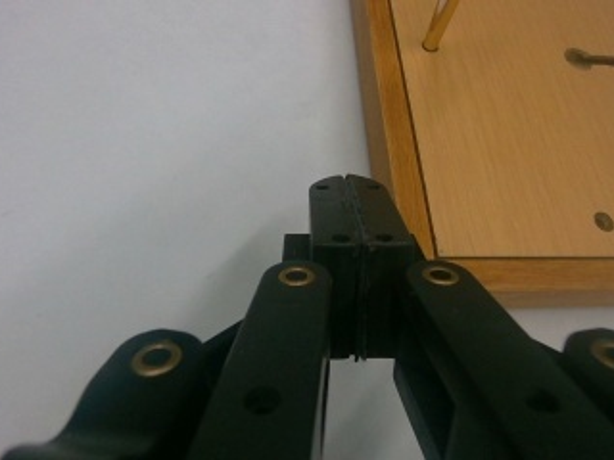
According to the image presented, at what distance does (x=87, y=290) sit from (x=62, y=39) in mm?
102

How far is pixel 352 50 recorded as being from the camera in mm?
170

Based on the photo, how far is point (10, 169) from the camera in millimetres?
133

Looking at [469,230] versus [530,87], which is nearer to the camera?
[469,230]

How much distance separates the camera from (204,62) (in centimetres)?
16.0

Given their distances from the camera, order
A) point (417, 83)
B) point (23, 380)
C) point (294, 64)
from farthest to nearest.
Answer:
1. point (294, 64)
2. point (417, 83)
3. point (23, 380)

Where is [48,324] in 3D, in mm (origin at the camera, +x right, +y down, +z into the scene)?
(-70, 26, 114)

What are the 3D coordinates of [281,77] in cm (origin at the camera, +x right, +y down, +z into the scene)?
(-1.0, -5.9, 16.0)

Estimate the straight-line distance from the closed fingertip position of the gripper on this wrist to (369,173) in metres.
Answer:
0.043

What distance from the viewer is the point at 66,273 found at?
0.120 m

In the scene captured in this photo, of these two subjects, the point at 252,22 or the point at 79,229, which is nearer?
the point at 79,229

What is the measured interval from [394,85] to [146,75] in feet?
0.295

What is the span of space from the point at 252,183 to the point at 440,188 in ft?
0.197

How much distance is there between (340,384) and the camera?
0.114 metres

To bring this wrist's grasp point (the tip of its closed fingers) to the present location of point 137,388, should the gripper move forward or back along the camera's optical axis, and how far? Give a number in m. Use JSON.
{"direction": "back", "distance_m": 0.057}

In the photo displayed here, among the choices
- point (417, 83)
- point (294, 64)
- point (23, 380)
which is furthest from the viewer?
point (294, 64)

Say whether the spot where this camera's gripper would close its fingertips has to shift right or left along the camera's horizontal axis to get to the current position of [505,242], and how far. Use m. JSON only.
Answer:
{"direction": "right", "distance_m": 0.048}

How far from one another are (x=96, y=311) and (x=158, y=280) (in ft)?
0.059

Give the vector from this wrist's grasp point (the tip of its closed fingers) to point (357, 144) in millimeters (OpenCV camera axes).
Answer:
(11, -26, 42)

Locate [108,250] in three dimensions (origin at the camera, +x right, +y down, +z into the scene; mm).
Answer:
(-59, 6, 124)

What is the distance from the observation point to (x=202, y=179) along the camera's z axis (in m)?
0.138

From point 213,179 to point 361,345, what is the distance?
8.4 centimetres

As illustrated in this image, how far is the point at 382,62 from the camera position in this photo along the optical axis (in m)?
0.141

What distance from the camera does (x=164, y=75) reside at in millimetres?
155

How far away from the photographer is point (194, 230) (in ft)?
0.425

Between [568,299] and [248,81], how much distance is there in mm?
131

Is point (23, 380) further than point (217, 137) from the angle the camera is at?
No
